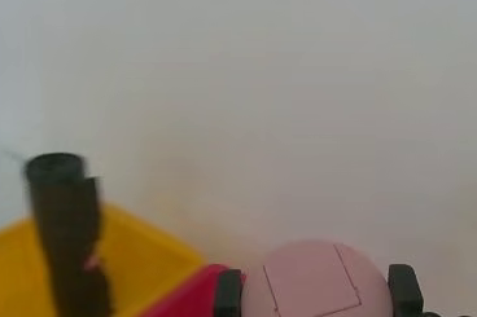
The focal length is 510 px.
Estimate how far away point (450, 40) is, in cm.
26.6
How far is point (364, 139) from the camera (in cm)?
32.8
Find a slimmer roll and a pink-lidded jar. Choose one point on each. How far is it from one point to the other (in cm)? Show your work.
Slimmer roll: at (62, 192), depth ≈ 28.9 cm
Pink-lidded jar: at (315, 300), depth ≈ 15.4 cm
Offset across the image ≈ 13.9 cm
Depth offset = 28.9 − 15.4 = 13.5 cm
Total distance = √(offset across the image² + depth offset²) = √(13.9² + 13.5²) = 19.4 cm
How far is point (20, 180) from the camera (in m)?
0.552
